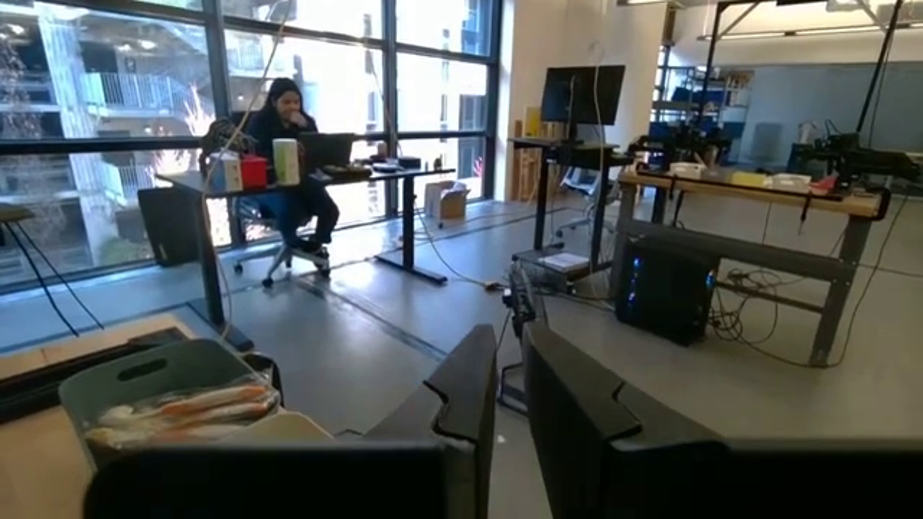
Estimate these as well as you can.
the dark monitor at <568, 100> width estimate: 0.34 m
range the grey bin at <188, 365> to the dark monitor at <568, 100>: 2.89 m
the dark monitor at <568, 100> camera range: 3.00 m
